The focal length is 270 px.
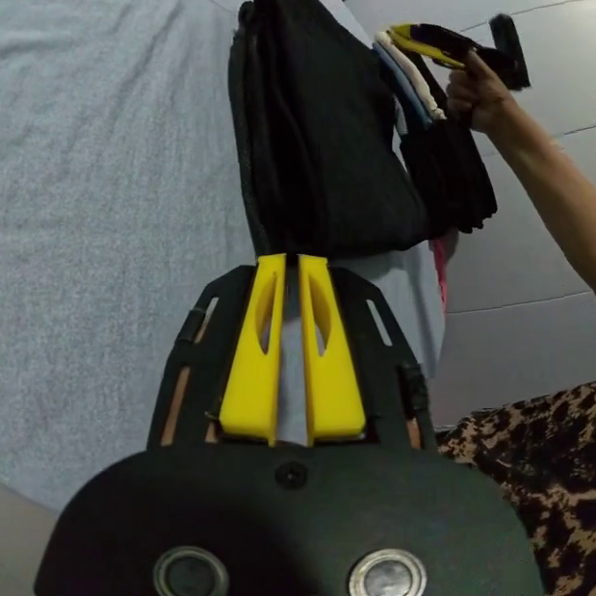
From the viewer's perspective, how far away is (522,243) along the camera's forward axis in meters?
0.75

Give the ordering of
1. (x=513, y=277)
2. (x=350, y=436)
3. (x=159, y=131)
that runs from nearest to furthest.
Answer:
(x=350, y=436), (x=159, y=131), (x=513, y=277)

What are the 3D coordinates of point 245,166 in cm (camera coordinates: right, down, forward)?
(-4.3, -10.7, 20.1)

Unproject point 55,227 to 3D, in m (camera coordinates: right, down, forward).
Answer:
(-0.123, -0.032, 0.100)

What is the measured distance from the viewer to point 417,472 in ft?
0.16

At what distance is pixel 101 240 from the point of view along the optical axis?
120 millimetres

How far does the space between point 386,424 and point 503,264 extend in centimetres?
104.1

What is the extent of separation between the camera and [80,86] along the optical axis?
3.89 inches

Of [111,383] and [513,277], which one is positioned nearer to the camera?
[111,383]

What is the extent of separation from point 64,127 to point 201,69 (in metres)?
0.14

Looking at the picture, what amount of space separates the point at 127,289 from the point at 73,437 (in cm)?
8.5

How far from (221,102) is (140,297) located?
176 mm

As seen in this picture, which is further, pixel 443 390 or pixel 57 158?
pixel 443 390

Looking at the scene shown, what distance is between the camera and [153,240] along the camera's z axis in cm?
14.4

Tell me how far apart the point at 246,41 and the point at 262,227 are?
20.0 centimetres

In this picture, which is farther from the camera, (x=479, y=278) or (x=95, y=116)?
(x=479, y=278)

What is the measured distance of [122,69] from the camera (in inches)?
4.67

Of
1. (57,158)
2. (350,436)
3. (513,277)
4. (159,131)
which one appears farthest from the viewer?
(513,277)

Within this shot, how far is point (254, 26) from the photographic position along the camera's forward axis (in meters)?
0.19

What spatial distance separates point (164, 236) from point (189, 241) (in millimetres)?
18

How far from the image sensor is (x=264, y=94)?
0.626ft

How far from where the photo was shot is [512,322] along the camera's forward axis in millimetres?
829

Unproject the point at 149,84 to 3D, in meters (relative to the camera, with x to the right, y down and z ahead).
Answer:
(-0.107, -0.149, 0.136)
